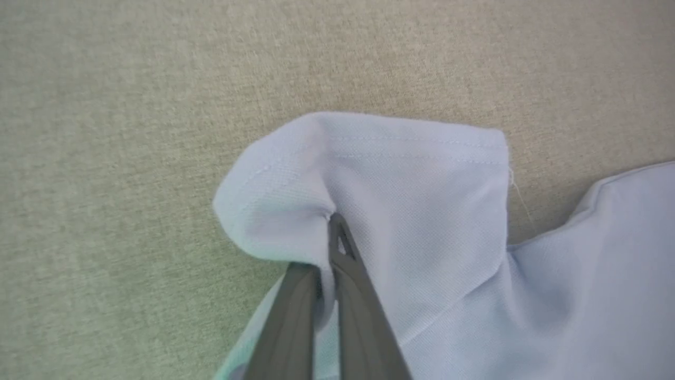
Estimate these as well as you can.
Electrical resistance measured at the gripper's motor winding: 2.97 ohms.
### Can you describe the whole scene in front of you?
A pale piece of cloth with stitched hems lies across a beige-grey, woven-looking surface. My dark gripper jaws reach in from the bottom and hold a fold of it. More of the cloth extends to the lower right, and a loose thread hangs from one edge.

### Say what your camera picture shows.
A dark gripper is pinching a fold of pale fabric that lies on a plain, textured surface.

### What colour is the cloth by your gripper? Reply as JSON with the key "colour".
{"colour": "white"}

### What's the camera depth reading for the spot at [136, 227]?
Looks like 4.5 inches.

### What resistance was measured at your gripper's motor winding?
The measured resistance was 2.97 ohms.

